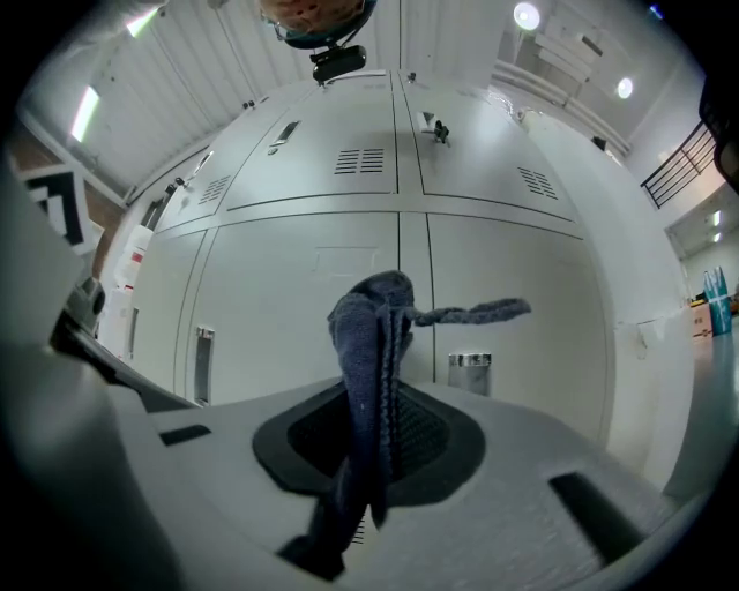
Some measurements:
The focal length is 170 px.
If I drew a straight line from the spot at (517, 232) to the spot at (505, 299), how long would it be? Use centimetres. Reply in plain English.

roughly 9.4 cm

I want the one farther from the camera, the spot at (291, 354) or the spot at (258, 246). Reply in plain English.

Looks like the spot at (258, 246).

Which is the more distant of the spot at (505, 299) and the spot at (243, 294)? Reply in plain English.

Looks like the spot at (243, 294).

Tell me the distance from the viewpoint to the spot at (327, 150). Use centimetres. Reply in plain English.

Approximately 23.6 cm.

how far away is the spot at (382, 206) from the spot at (291, 354)
Use centimetres. Reply in plain English.

Roughly 18.6 cm.

